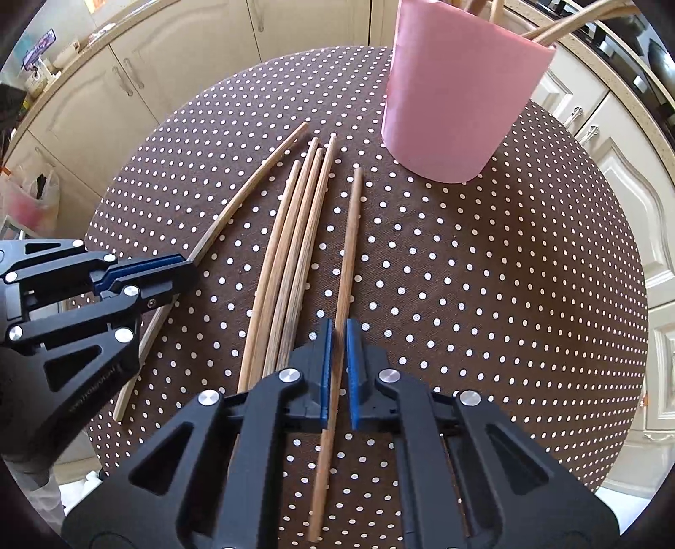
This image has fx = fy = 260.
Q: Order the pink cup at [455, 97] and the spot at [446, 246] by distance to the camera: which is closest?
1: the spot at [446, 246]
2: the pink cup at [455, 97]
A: 2
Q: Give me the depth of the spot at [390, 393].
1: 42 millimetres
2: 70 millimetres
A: 2
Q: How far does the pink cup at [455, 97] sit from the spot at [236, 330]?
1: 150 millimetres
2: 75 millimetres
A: 1
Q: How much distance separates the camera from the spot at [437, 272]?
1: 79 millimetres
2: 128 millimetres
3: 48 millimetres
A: 2
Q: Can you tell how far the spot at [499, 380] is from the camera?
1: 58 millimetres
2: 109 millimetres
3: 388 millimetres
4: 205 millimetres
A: 2
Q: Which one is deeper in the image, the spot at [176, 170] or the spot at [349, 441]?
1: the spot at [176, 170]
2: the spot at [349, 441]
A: 1
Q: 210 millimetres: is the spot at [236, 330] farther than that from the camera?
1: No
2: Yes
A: 1
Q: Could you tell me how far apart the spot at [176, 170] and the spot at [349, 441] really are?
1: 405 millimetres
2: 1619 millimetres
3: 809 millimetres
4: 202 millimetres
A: 4
